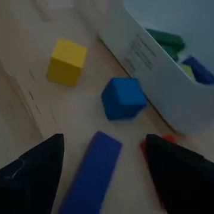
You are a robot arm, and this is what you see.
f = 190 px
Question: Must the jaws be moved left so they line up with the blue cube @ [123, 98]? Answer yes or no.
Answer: No.

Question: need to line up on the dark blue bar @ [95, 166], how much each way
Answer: 0.2 inches to the left / 1.4 inches down.

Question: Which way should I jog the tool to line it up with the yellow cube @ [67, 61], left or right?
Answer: Left.

